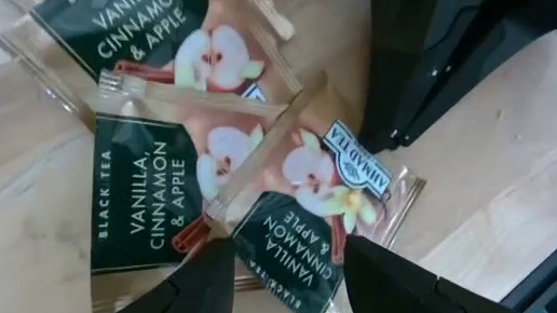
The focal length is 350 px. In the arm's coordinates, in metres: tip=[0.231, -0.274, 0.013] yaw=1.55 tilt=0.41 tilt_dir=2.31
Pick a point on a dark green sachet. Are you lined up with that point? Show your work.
Dark green sachet: at (300, 245)
Where the gripper would land: (280, 241)
Error right in the picture: about 0.007 m
Error up in the picture: about -0.002 m
Picture right, in the arm's axes = (cos(yaw), sin(yaw)) = (cos(1.55), sin(1.55)) = (0.021, 1.000)
Picture up, in the arm's axes = (-sin(yaw), cos(yaw)) = (-1.000, 0.021)
Move = error right * picture right + error up * picture up = 0.007 * (0.021, 1.000) + (-0.002) * (-1.000, 0.021) = (0.002, 0.007) m
Goal = tip + move = (0.231, -0.274) + (0.002, 0.007) = (0.233, -0.267) m
Distance to move = sqrt(0.002^2 + 0.007^2) = 0.007 m
Lined up (within 0.02 m)? 0.007 < 0.02, so yes
